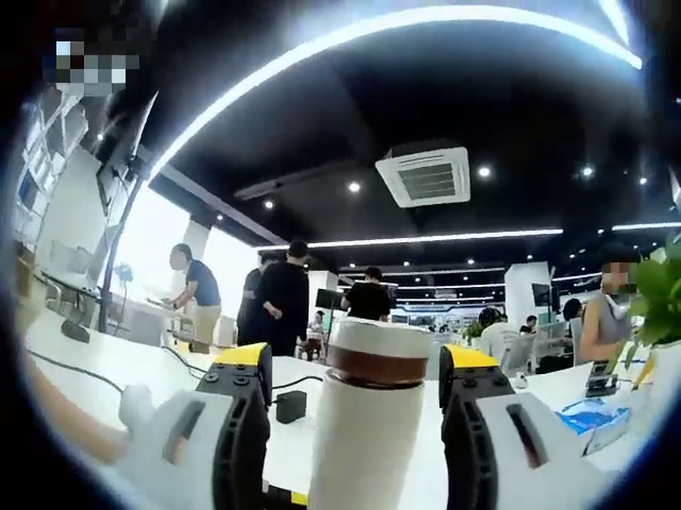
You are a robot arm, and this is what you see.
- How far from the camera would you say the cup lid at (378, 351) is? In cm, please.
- Approximately 10.0 centimetres.
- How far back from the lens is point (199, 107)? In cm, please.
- Approximately 175.1 centimetres.
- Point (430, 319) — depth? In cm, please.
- Approximately 538.2 centimetres.
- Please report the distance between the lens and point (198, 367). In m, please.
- Approximately 0.468 metres.
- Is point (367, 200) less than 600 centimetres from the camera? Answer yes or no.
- Yes.
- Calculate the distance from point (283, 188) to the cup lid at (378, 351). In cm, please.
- Approximately 349.6 centimetres.
